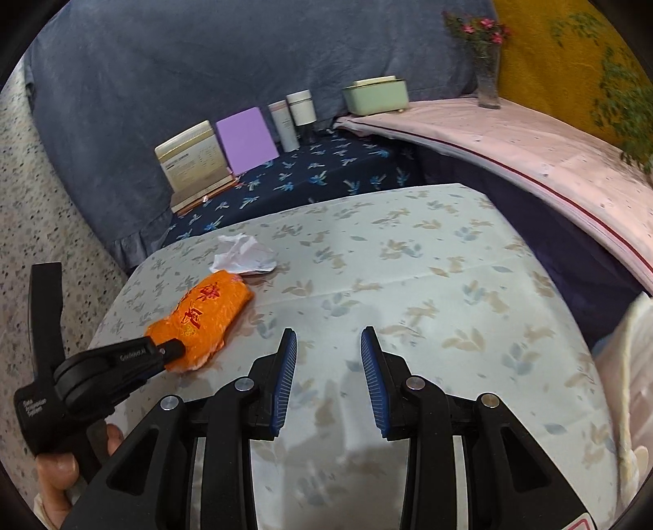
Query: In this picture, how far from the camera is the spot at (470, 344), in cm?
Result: about 16.3 cm
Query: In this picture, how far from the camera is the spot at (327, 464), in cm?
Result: about 13.0 cm
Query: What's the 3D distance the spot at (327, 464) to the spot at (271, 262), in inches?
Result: about 8.2 in
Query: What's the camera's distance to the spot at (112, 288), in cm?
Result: about 58.7 cm
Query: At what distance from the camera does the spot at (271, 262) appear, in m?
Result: about 0.274 m
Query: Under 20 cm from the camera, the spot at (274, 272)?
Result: no
